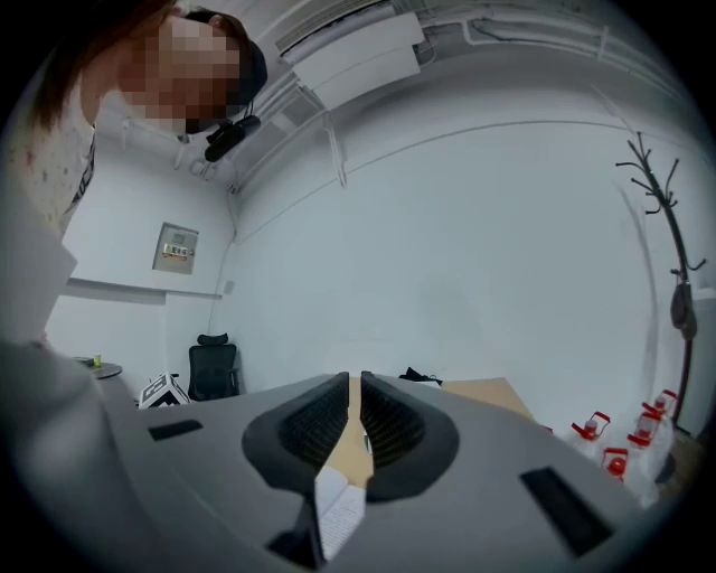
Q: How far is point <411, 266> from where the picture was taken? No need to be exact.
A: 32in.
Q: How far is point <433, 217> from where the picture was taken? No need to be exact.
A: 31in.
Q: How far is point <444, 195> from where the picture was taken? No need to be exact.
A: 30in.
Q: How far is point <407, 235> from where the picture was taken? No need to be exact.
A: 33in.
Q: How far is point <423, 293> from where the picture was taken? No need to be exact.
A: 30in.
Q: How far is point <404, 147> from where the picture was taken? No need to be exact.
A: 35in.
